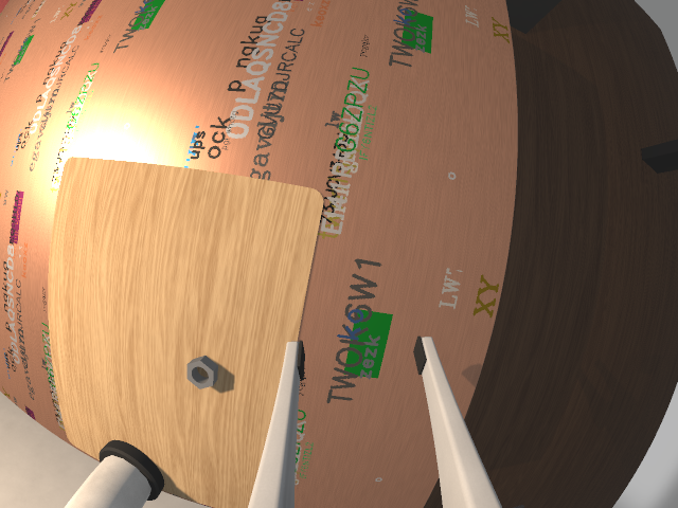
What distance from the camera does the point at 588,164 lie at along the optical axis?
4.112 feet

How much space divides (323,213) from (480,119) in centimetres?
18.4

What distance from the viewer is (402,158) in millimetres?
242

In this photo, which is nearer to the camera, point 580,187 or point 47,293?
point 47,293

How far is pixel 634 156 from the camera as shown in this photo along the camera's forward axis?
4.258ft

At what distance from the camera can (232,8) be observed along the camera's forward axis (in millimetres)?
224

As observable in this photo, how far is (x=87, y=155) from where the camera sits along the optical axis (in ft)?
0.71

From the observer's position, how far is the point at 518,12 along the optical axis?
41.35 inches

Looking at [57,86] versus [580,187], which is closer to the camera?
[57,86]

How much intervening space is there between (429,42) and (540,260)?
1.39m

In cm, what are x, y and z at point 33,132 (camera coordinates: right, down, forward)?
(-40.5, -16.1, 20.7)

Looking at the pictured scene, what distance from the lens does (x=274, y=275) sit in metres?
0.24

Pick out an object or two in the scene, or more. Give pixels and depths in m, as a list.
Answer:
- nut (197, 376): 0.228 m

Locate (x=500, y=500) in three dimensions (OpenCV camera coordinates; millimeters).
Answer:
(1130, 1724, 1295)

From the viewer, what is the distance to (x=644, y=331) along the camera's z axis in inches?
53.40

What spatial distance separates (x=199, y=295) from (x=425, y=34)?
344 mm

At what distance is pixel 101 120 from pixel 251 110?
181mm
